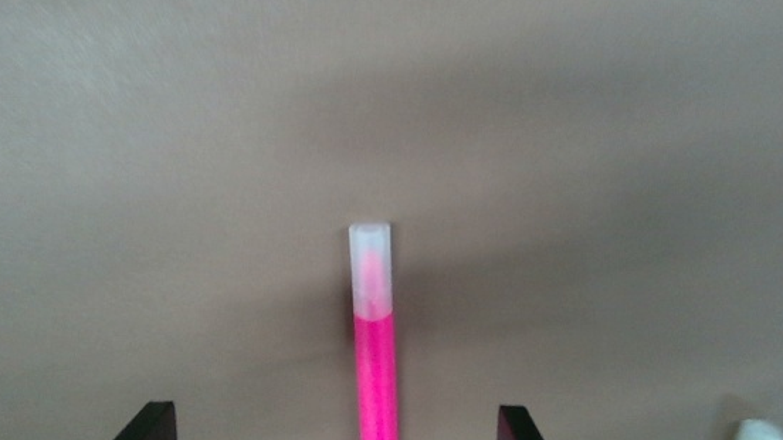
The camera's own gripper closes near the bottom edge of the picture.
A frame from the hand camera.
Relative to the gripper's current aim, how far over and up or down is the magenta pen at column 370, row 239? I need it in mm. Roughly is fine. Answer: 8 mm right, 46 mm up
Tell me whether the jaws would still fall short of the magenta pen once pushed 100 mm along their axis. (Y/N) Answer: N
